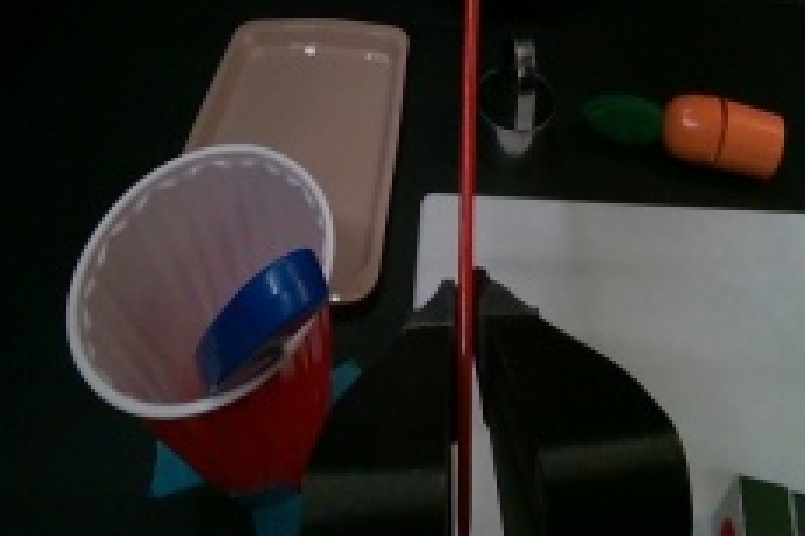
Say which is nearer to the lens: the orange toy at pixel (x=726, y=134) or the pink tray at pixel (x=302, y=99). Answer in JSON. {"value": "orange toy"}
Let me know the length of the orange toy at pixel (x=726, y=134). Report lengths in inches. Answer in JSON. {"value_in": 4.7}
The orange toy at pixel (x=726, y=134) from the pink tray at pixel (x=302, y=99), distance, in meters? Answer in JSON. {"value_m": 0.277}
